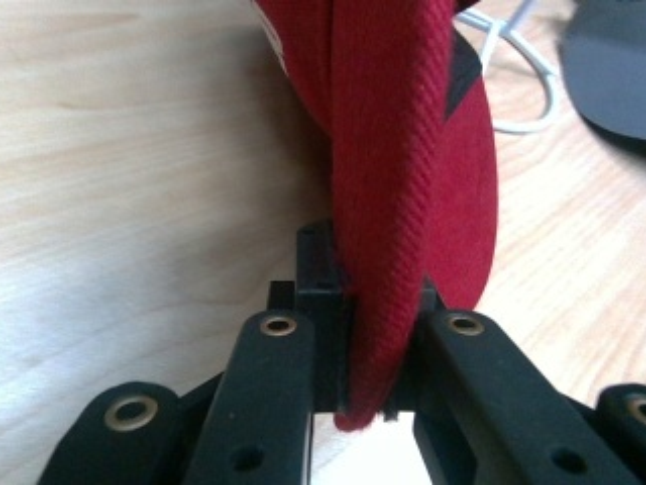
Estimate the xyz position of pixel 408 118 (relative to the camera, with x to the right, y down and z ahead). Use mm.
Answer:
(14, -20, 70)

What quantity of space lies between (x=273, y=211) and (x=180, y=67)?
0.298 feet

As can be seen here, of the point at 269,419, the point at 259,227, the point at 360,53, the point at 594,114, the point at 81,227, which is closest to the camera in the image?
the point at 269,419

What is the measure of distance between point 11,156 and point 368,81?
146 mm

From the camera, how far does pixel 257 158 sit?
0.638 ft

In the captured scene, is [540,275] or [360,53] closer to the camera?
[360,53]

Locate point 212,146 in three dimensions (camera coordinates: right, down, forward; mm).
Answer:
(-48, -42, 190)

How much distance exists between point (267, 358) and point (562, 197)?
0.245 m

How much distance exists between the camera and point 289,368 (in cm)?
6.4

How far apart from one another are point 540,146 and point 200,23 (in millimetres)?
215

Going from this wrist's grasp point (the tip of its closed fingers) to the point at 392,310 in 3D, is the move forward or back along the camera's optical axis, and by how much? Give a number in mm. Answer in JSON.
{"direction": "back", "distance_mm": 33}

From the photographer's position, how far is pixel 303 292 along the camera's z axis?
3.28 inches

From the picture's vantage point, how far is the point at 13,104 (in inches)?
6.60

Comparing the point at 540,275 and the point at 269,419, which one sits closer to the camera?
the point at 269,419

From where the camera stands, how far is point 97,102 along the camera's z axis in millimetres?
182

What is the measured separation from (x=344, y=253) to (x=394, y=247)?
0.016 m

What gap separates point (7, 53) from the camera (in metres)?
0.180

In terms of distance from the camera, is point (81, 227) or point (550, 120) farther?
point (550, 120)

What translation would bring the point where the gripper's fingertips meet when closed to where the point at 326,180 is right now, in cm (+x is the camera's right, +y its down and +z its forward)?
(-0.4, -3.0, 8.9)

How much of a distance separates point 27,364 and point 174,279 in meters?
0.050

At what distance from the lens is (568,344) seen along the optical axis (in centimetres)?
19.8

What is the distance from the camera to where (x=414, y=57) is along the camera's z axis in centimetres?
6.8

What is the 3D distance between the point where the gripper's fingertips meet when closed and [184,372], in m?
0.067

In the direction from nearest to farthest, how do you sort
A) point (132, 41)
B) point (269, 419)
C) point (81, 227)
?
point (269, 419)
point (81, 227)
point (132, 41)

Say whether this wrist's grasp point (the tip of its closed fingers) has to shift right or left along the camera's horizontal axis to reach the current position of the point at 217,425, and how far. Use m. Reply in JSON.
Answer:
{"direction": "left", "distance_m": 0.018}

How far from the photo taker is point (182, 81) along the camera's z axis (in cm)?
20.5

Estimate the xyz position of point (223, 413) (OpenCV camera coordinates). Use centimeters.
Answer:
(-1.3, 2.2, 5.5)
